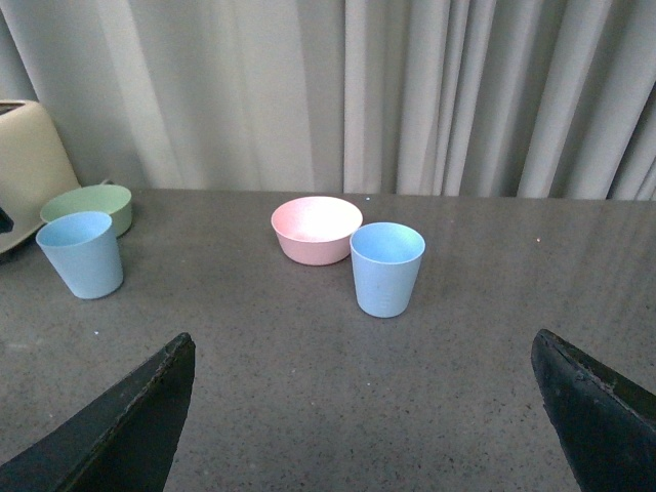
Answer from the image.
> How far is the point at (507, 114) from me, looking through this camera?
about 62.7 cm
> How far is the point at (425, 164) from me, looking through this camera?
about 66.0 cm
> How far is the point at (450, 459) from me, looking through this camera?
about 31.5 cm
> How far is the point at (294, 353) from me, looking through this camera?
about 40.9 cm
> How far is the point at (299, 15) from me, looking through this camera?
about 56.0 cm
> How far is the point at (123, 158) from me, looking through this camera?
about 73.2 cm
